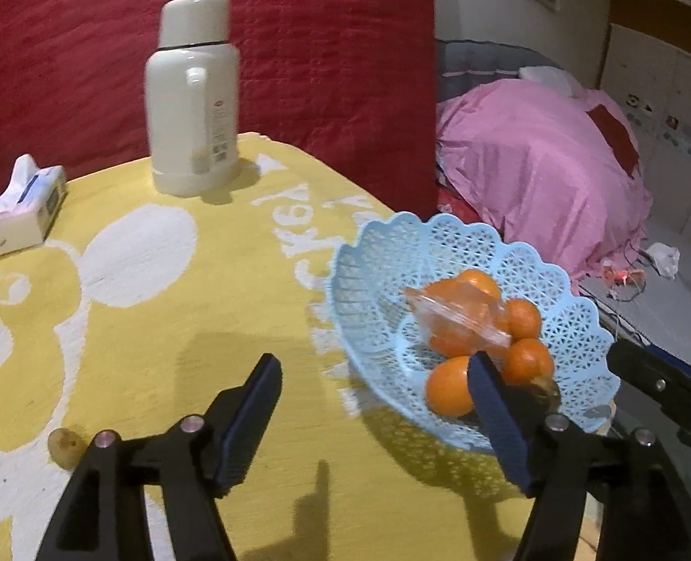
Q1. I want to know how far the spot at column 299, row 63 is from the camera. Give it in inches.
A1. 31.2 in.

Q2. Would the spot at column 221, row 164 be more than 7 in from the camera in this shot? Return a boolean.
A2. True

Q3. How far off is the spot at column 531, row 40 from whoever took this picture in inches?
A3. 62.3 in.

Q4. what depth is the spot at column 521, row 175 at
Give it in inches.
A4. 36.7 in.

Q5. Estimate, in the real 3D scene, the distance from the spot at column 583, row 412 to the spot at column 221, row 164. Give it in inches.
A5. 17.1 in.

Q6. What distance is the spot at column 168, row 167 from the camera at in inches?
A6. 13.4 in.

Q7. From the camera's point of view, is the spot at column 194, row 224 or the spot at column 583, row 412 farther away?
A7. The spot at column 194, row 224.

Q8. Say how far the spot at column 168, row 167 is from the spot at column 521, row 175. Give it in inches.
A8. 39.9 in.

